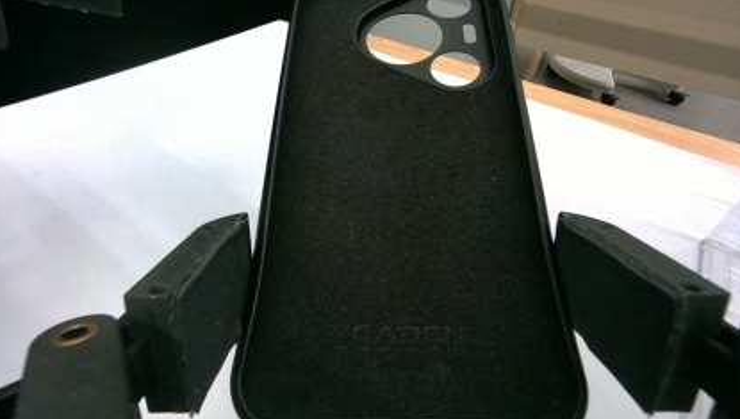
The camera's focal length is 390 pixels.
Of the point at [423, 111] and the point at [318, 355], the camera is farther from the point at [423, 111].
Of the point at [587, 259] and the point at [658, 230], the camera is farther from the point at [658, 230].
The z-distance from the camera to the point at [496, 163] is 99 millimetres.
